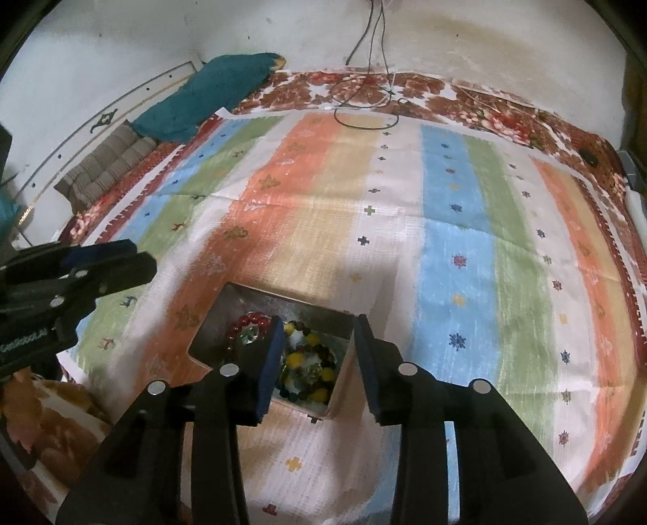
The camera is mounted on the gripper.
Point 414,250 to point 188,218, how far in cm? Close to 39.5 centimetres.
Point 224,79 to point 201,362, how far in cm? Close to 99.5 centimetres.
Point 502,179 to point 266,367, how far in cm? Close to 58.0 centimetres.
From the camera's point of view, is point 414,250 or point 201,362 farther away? point 414,250
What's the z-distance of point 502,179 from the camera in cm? 42.0 centimetres.
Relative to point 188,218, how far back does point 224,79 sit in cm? Around 30.1 centimetres deeper.
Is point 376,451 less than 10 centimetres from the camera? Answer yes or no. no
